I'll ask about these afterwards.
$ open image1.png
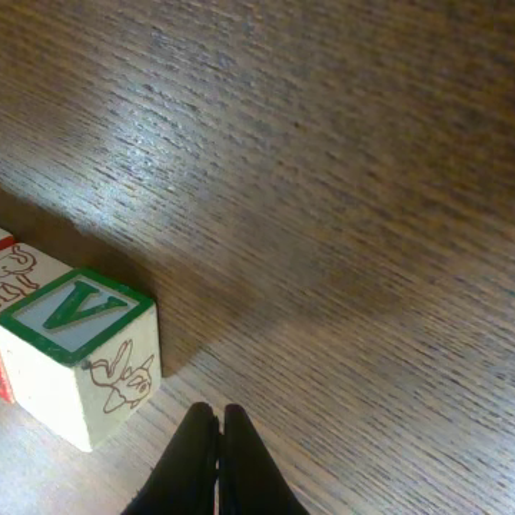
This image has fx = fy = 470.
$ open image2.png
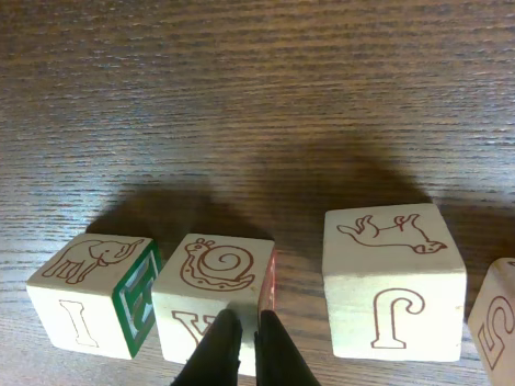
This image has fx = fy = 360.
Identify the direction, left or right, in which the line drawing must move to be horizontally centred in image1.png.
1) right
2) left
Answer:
1
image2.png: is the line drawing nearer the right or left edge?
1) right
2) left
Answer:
1
